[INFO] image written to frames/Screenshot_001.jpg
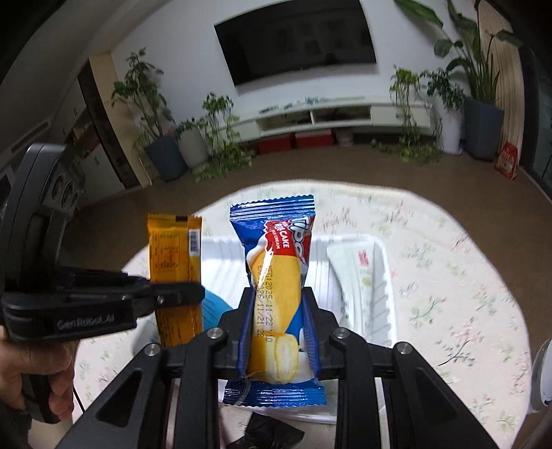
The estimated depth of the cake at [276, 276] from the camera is 5 in.
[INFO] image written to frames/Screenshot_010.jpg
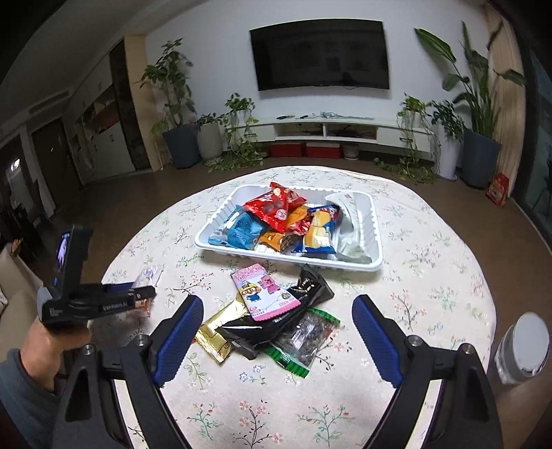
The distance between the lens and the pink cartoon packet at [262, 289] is 9 in.
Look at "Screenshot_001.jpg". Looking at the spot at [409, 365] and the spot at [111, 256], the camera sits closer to the spot at [409, 365].
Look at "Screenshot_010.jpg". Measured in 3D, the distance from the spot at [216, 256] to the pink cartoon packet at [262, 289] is 5 in.
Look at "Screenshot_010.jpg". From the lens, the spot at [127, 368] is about 2 in away.
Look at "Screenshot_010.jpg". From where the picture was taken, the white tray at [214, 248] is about 12 in away.
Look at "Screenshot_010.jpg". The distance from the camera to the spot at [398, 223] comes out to 14 in.
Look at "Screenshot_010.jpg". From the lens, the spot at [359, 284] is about 11 in away.
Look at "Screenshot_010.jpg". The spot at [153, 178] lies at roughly 92 in from the camera.
